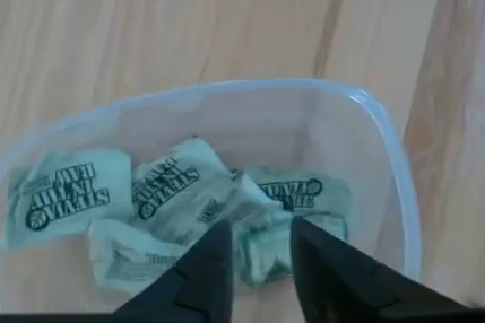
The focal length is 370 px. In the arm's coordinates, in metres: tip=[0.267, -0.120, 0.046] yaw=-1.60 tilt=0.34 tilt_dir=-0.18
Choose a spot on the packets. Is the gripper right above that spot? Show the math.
Packets: at (188, 215)
Spot straight below the gripper: (247, 216)
Offset right in the picture ≈ -0.023 m
Offset up in the picture ≈ 0.000 m
Picture right, in the arm's axes = (cos(yaw), sin(yaw)) = (cos(-1.60), sin(-1.60)) = (-0.029, -1.000)
Picture up, in the arm's axes = (-sin(yaw), cos(yaw)) = (1.000, -0.029)
Move = offset right · picture right + offset up · picture up = -0.023 · (-0.029, -1.000) + 0.000 · (1.000, -0.029) = (0.001, 0.023) m
New position = tip + move = (0.267, -0.120) + (0.001, 0.023) = (0.268, -0.097) m
Distance to move = √(0.001² + 0.023²) = 0.023 m
Lined up (within 0.02 m)? 0.023 ≥ 0.02, so no
